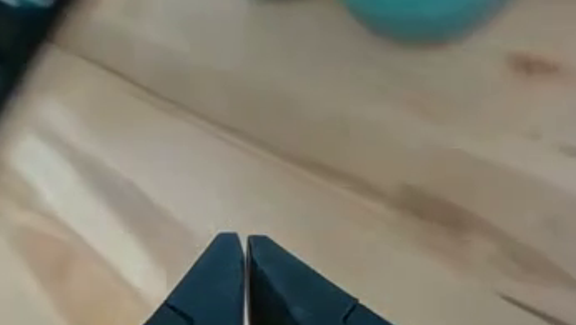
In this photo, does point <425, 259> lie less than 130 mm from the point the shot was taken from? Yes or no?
no
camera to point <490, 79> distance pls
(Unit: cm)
24.7 cm
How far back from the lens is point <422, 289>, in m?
0.224 m
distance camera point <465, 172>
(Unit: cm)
23.5 cm
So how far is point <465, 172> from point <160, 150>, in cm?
18.7 cm
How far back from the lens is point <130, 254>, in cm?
31.8 cm
